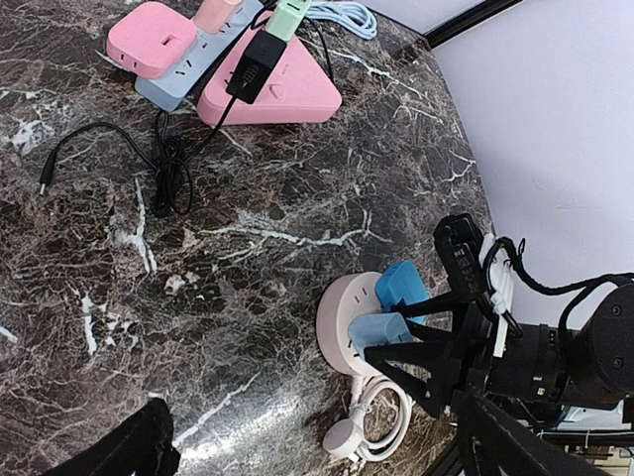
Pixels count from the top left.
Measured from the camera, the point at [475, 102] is 0.658 m away.
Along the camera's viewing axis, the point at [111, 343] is 0.196 m out.
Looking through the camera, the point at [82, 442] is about 0.165 m away.
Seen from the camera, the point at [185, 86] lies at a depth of 0.237 m.
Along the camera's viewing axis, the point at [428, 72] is 0.579 m out.
